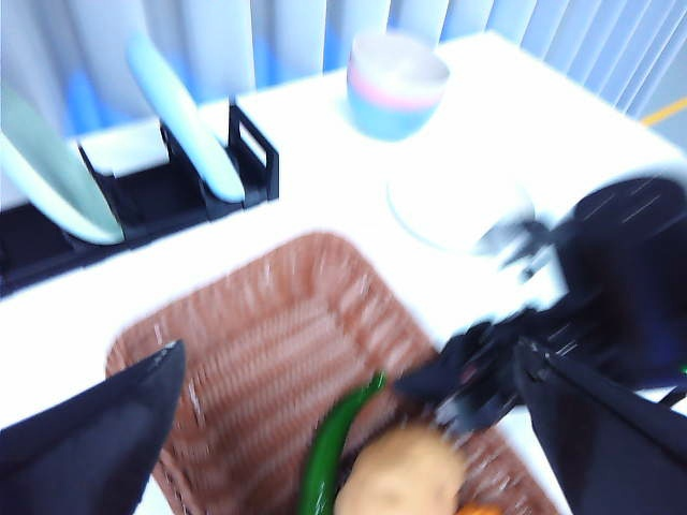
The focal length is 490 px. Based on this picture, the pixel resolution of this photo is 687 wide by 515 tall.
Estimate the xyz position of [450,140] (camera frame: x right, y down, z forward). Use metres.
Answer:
(0.159, -0.191, 0.786)

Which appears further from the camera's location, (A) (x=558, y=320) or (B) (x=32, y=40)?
(B) (x=32, y=40)

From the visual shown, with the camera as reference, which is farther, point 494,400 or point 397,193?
point 397,193

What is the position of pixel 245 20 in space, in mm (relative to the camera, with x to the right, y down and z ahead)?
(-152, -339, 699)

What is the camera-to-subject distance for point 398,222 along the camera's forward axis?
2.119 feet

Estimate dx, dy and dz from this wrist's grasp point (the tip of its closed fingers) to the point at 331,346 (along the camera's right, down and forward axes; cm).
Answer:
(-2.1, 6.2, 35.9)

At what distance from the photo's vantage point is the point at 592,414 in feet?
0.307

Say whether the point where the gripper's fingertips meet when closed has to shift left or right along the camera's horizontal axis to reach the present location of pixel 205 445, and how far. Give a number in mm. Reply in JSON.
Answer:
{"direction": "left", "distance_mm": 24}

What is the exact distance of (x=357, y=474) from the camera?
0.340m

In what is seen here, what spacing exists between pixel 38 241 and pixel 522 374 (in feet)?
1.836

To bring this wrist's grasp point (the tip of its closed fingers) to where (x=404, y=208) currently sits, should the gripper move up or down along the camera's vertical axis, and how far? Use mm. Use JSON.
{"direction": "up", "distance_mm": 93}

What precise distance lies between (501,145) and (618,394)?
763 millimetres

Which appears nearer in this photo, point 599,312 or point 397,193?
point 599,312

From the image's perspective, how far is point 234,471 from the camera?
3.32 inches

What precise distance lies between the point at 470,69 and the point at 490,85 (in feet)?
0.185

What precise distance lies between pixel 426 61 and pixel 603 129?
370 mm

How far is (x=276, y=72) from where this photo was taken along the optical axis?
2.674 ft

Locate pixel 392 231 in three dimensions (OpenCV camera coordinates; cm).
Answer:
(5.3, -3.5, 63.4)

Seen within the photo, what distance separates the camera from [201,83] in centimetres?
74.2

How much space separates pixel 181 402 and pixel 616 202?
0.374 m

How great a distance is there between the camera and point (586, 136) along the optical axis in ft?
2.791

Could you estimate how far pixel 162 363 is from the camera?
0.361 feet

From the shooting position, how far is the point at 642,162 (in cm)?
82.5

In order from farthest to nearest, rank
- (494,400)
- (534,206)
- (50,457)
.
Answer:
(534,206) > (494,400) > (50,457)

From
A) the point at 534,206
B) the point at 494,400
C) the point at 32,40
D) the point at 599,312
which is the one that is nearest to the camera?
the point at 599,312

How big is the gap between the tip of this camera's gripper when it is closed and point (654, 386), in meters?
0.183

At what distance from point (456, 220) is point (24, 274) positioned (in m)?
0.507
